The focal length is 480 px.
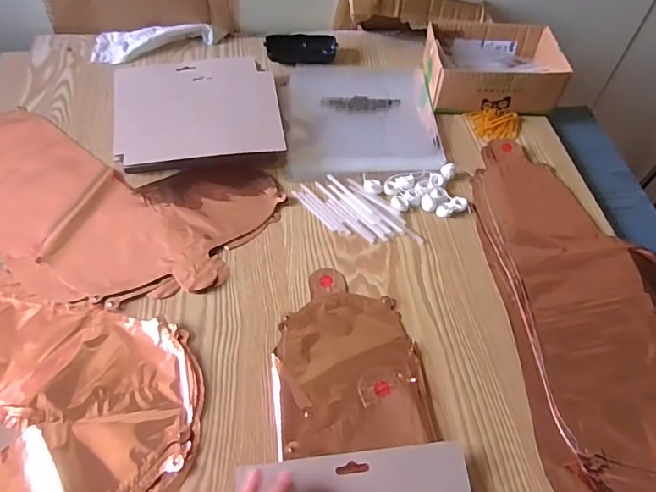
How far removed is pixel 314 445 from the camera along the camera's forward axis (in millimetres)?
428

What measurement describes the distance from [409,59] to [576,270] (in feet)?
1.47

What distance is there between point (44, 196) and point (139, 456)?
0.35 metres

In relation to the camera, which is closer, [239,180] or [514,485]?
[514,485]

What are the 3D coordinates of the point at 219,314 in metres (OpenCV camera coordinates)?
(-0.114, 0.072, 0.508)

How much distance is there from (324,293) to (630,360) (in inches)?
12.48

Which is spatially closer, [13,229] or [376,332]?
[376,332]

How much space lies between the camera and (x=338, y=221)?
579 millimetres

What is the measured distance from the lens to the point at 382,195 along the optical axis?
0.60m

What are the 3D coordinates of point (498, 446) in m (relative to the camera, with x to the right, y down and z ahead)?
(0.157, 0.184, 0.436)

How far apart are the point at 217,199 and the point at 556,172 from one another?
0.45 metres

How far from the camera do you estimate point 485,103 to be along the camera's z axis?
68.3cm

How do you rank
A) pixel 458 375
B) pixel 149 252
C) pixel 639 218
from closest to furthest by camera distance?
pixel 458 375 → pixel 149 252 → pixel 639 218

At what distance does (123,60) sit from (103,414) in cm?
55.1

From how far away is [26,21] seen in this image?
106.5 centimetres

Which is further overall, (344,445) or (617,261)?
(617,261)

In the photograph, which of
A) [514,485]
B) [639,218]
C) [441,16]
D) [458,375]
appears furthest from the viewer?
[441,16]

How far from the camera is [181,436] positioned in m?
0.43

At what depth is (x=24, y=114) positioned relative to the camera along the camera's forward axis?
67.7cm

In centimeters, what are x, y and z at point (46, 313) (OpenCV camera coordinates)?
(-28.8, 6.9, 49.6)

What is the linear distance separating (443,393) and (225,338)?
22.3cm

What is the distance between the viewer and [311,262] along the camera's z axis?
0.55 metres

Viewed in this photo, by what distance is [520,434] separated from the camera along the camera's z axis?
17.39 inches
